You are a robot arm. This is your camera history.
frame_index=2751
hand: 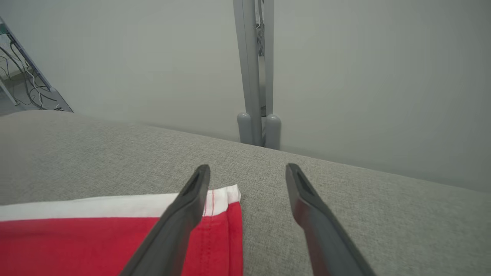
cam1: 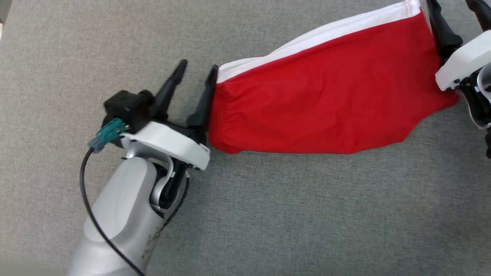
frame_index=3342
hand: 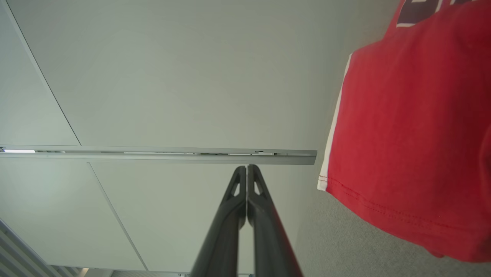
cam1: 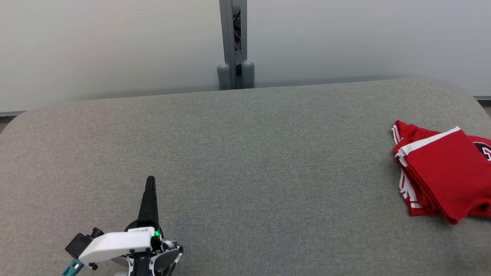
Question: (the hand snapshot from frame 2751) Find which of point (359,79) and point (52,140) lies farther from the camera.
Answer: Point (359,79)

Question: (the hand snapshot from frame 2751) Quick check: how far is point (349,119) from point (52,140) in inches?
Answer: Approx. 21.4 inches

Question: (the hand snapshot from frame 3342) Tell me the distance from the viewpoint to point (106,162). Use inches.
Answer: Approx. 32.1 inches

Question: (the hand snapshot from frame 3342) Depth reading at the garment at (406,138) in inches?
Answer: Approx. 4.8 inches

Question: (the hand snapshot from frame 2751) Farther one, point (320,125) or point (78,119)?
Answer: Point (320,125)

